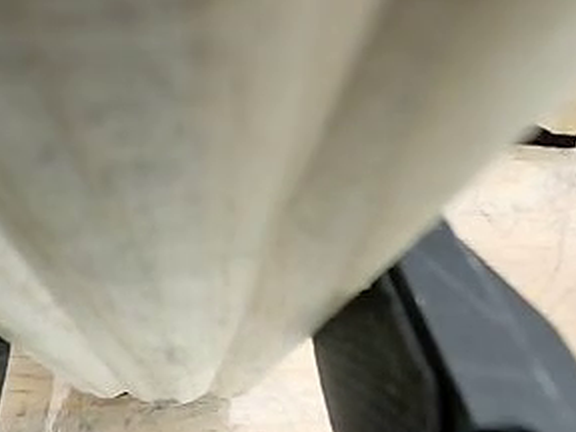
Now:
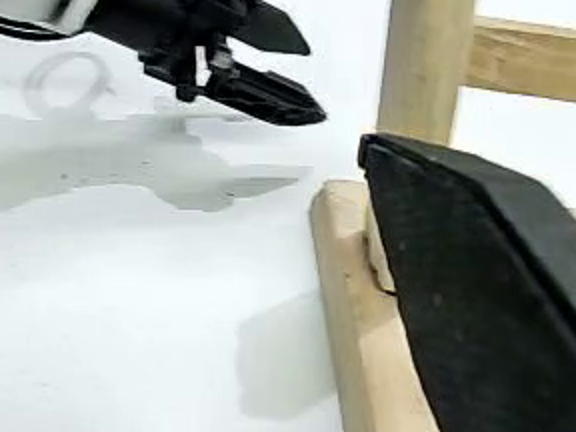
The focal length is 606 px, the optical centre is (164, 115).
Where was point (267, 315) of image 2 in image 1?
hidden
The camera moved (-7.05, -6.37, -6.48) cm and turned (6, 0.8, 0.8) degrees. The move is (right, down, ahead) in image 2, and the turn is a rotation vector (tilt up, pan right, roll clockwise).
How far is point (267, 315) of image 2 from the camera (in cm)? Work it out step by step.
Match in image 1: hidden, so can't triangulate
Depth by eye ≈ 28.5 cm
